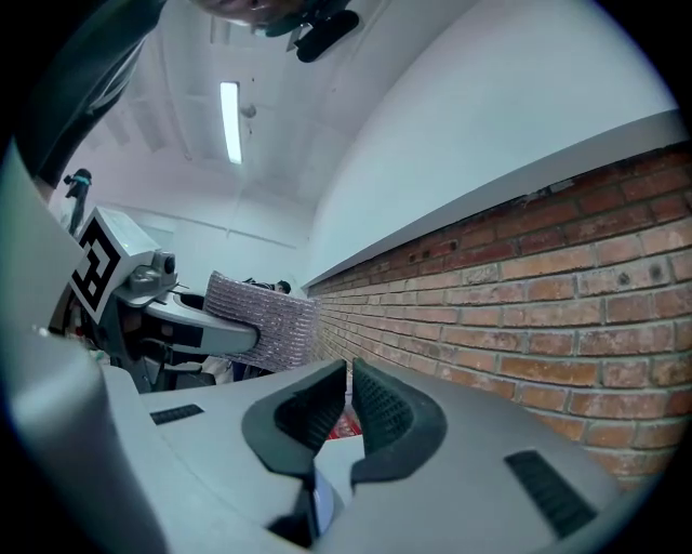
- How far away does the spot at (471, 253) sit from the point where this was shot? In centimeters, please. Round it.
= 45
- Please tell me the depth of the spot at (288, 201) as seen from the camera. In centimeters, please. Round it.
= 298
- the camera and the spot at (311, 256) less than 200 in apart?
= Yes
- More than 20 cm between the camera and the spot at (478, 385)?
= Yes
